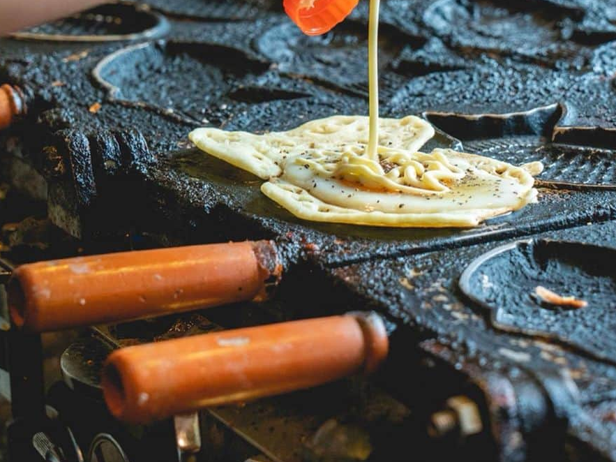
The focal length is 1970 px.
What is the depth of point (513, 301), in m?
0.79
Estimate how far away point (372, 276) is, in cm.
79.2
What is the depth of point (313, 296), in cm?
79.9
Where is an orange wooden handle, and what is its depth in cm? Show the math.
Location: (238, 364)
Opposite edges: (105, 389), (385, 336)
Apparent size = √((385 - 105)² + (389 - 336)²) = 285 px
True size ≈ 10.2 cm
Distance = focal length · true size / apparent size = 1970 · 10.2 / 285 = 70.5 cm
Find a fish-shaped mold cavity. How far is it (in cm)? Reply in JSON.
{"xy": [591, 300], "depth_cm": 79.0}
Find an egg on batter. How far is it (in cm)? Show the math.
Location: (378, 181)
Opposite edges: (192, 141), (534, 195)
Apparent size = √((534 - 192)² + (195 - 141)²) = 346 px
True size ≈ 15.6 cm
Distance = focal length · true size / apparent size = 1970 · 15.6 / 346 = 88.8 cm
